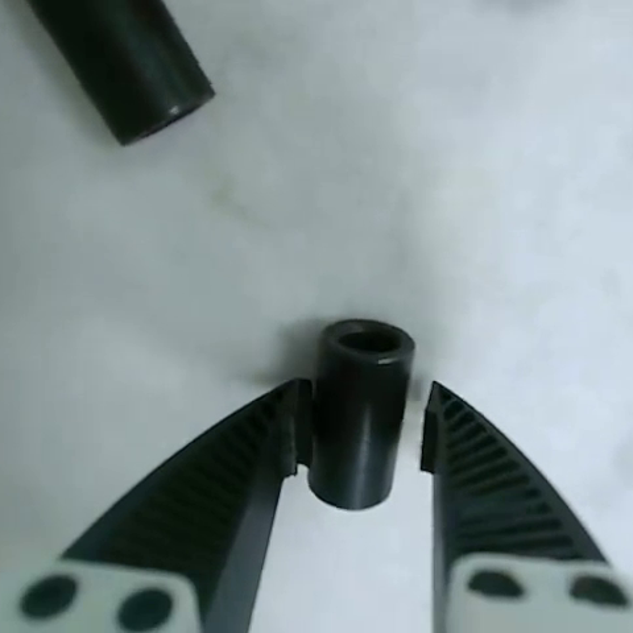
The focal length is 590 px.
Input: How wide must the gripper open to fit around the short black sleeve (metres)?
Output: 0.020m
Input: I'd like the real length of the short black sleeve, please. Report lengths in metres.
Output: 0.044m
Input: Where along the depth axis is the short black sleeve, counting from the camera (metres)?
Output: 0.124m
